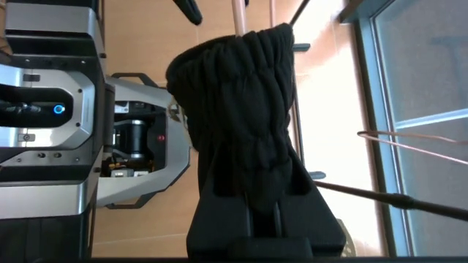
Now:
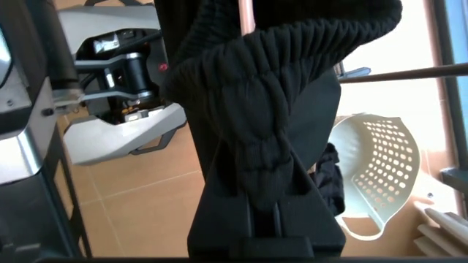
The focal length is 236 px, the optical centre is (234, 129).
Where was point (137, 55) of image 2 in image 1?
[140, 122]
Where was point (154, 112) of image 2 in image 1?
[139, 173]
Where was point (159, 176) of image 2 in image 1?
[120, 235]
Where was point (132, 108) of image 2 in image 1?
[119, 164]
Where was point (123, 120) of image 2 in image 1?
[109, 174]
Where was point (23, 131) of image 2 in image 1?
[83, 182]
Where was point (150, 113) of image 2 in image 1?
[135, 173]
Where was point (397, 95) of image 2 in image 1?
[344, 199]
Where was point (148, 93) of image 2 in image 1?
[140, 156]
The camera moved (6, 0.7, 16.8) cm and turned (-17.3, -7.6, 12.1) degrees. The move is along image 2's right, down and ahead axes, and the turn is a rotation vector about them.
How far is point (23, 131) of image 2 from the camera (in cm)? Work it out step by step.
In image 1: (83, 182)
Lens distortion: small
Without the rotation = (83, 182) rotated by (17.3, 7.6, -12.1) degrees = (134, 133)
Shift in x = 134 − 23 = 111 px
Pixels from centre = 134 − 234 = -100 px
Depth = (focal length × move right − pixels from centre × move ahead) ÷ shift = (236 × 6 − (-100) × 16.8) ÷ 111 = (1416 − (-1680)) ÷ 111 = 3096 ÷ 111 = 27.9 cm
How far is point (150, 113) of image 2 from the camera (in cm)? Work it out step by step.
In image 1: (135, 173)
Lens distortion: small
Without the rotation = (135, 173) rotated by (17.3, 7.6, -12.1) degrees = (175, 117)
Shift in x = 175 − 150 = 25 px
Pixels from centre = 175 − 234 = -59 px
Depth = (focal length × move right − pixels from centre × move ahead) ÷ shift = (236 × 6 − (-59) × 16.8) ÷ 25 = (1416 − (-991.2)) ÷ 25 = 2407.2 ÷ 25 = 96.3 cm
